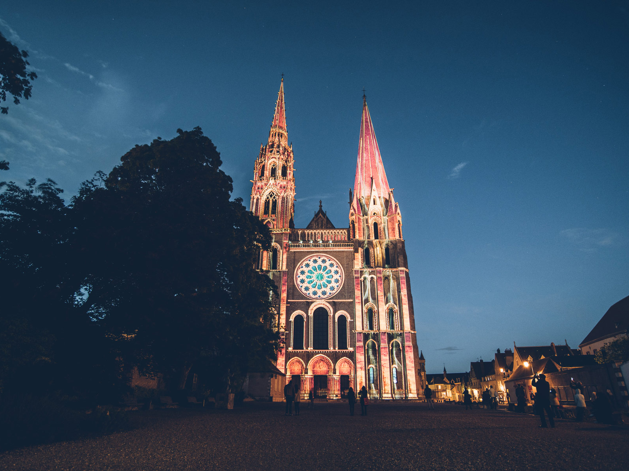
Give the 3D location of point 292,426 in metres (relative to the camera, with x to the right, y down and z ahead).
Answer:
(-0.61, 5.35, 9.71)

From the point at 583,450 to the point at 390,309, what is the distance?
30.3 metres

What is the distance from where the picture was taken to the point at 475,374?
68373 millimetres

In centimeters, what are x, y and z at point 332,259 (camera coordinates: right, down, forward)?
(200, 269, 3864)

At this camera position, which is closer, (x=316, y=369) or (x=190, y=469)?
(x=190, y=469)

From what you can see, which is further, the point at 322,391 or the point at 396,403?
the point at 322,391

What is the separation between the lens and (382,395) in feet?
108

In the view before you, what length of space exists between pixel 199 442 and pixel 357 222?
3553 cm

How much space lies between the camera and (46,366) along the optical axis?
32.4 ft

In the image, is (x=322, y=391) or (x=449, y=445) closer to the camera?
(x=449, y=445)

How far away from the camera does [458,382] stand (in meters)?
73.2

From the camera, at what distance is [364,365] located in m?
33.9

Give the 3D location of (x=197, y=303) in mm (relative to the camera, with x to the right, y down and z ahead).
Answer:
(-4025, 2334, 11994)

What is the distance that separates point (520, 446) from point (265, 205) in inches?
1453

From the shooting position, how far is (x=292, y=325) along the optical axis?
36.0 m

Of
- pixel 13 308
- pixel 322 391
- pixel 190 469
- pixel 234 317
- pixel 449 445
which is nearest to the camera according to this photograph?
pixel 190 469

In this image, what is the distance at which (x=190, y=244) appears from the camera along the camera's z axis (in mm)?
11518

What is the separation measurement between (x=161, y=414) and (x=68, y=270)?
589 centimetres

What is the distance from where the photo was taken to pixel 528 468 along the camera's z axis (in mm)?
5092

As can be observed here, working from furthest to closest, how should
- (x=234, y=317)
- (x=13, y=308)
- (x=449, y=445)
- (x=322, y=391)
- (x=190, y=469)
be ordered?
1. (x=322, y=391)
2. (x=234, y=317)
3. (x=13, y=308)
4. (x=449, y=445)
5. (x=190, y=469)

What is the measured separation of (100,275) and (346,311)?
92.5 feet

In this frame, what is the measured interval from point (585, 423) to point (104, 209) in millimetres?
16480

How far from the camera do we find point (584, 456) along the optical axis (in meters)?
5.84
